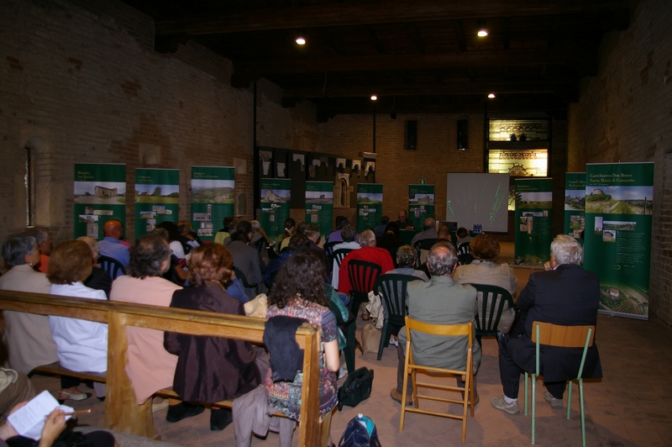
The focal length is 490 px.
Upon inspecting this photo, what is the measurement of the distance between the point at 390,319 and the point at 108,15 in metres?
6.71

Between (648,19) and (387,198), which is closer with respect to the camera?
(648,19)

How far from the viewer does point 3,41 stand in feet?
19.9

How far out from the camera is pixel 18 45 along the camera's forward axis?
6.26 meters

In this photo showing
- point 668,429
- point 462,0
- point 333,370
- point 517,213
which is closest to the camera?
point 333,370

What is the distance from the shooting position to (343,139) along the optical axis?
16828 millimetres

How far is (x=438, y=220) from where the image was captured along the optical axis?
53.4 ft

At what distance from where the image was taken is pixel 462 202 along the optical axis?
1339 centimetres

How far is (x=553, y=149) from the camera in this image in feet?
50.4

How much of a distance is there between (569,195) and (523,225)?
7.65ft

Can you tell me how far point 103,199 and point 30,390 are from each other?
4925 mm

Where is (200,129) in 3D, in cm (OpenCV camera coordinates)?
(-283, -195, 1026)

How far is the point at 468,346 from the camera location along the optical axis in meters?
3.12

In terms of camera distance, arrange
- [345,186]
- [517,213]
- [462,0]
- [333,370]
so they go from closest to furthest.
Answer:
[333,370] < [462,0] < [517,213] < [345,186]

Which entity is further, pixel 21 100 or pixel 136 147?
pixel 136 147

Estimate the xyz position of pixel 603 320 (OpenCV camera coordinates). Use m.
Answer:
(3.29, 1.19, 6.04)

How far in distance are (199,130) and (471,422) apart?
8.53 metres

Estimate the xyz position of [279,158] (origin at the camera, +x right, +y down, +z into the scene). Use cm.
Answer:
(-149, -172, 1296)

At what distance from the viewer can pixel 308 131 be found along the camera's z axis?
15898 mm

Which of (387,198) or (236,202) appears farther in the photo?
(387,198)

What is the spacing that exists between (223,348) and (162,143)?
7.31 m

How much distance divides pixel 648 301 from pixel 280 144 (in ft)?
33.1

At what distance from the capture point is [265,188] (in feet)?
32.4
